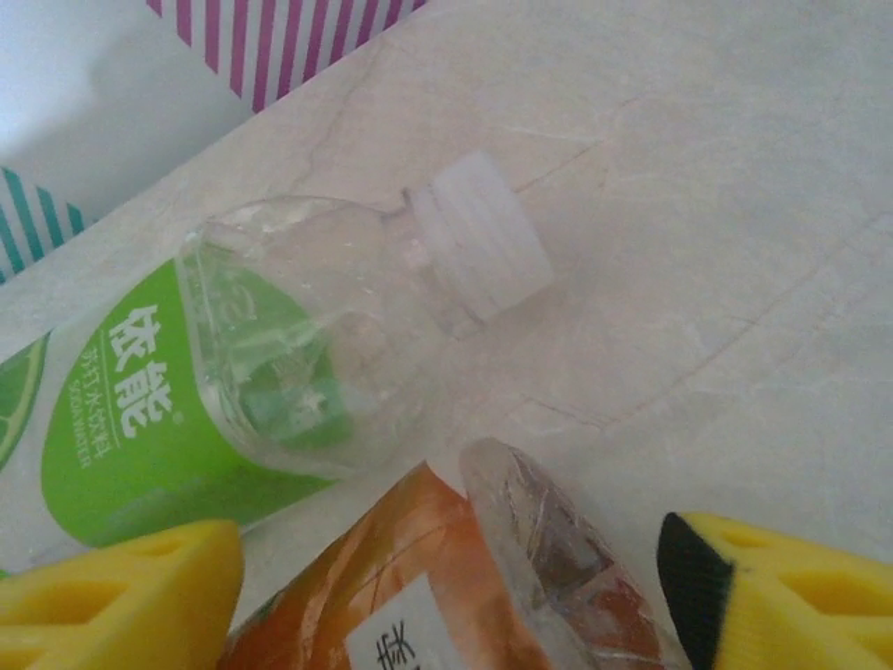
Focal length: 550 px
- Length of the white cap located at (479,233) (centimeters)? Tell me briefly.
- I'd say 3.1 cm.
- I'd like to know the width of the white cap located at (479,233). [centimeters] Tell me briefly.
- Around 1.9 cm, I'd say.
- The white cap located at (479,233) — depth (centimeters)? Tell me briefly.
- Maybe 10.4 cm.
